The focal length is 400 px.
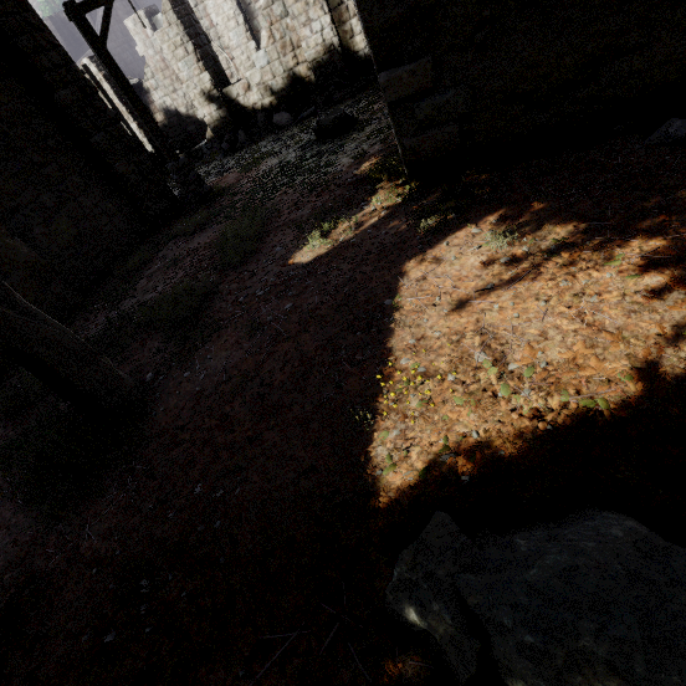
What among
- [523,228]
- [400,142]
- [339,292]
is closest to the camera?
[523,228]

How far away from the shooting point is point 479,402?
2.82m

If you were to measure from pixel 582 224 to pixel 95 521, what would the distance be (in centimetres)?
536

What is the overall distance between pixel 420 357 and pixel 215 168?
1469cm

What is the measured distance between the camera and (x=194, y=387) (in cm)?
457

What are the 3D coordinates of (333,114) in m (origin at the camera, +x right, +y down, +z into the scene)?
(-0.24, -6.09, 10.77)

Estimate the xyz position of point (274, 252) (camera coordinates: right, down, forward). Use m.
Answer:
(-1.14, -1.48, 6.61)

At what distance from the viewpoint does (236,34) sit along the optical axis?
1908 cm

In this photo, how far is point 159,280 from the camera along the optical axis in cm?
804

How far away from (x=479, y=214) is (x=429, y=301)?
1.63 m

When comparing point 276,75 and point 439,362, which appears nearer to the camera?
point 439,362

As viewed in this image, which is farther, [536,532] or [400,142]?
[400,142]

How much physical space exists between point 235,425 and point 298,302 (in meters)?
1.86

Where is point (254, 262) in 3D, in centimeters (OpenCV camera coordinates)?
(-147, -133, 665)

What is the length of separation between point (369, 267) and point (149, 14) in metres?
23.1

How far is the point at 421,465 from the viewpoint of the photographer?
2672 mm

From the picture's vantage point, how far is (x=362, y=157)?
853 centimetres

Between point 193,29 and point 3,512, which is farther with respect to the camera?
point 193,29

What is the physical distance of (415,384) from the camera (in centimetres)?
322

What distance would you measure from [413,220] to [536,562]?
450 cm

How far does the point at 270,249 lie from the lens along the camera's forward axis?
680 cm

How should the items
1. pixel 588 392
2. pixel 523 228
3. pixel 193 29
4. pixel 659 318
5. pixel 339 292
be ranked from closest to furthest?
pixel 588 392 < pixel 659 318 < pixel 523 228 < pixel 339 292 < pixel 193 29

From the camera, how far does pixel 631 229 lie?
3.49 meters
